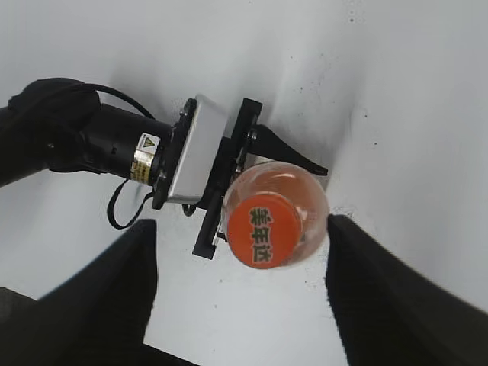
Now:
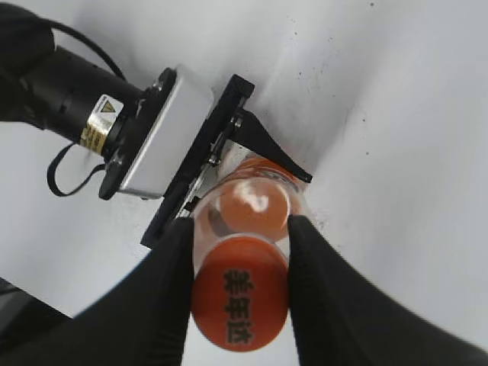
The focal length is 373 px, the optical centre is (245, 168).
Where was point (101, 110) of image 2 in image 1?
[143, 146]
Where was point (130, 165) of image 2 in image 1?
[173, 176]
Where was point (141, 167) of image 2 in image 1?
[181, 177]
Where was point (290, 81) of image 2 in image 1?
[294, 97]
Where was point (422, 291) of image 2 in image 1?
[456, 262]
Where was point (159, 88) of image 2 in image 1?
[185, 114]
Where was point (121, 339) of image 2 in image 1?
on the gripper
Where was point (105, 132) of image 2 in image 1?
[149, 163]
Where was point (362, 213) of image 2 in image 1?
[383, 199]
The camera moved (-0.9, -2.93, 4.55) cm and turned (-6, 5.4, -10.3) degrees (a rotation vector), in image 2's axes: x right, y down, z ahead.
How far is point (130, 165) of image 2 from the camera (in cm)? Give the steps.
Match in image 1: (173, 176)
Lens distortion: small
Corrected for the turn = (173, 176) rotated by (6, -5.4, 10.3) degrees = (139, 120)
Parallax in y = 120 - 165 = -45 px
Pixels from centre = 120 - 168 = -48 px
Depth = (focal length * move down - pixels from centre * move ahead) / parallax = (373 * (-2.93) - (-48) * 4.55) / (-45) = (-1092.89 - (-218.4)) / (-45) = -874.49 / (-45) = 19.4 cm
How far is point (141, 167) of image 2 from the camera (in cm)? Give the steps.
Match in image 1: (181, 177)
Lens distortion: small
Corrected for the turn = (181, 177) rotated by (6, -5.4, 10.3) degrees = (147, 123)
Parallax in y = 123 - 167 = -44 px
Pixels from centre = 123 - 168 = -45 px
Depth = (focal length * move down - pixels from centre * move ahead) / parallax = (373 * (-2.93) - (-45) * 4.55) / (-44) = (-1092.89 - (-204.75)) / (-44) = -888.14 / (-44) = 20.2 cm
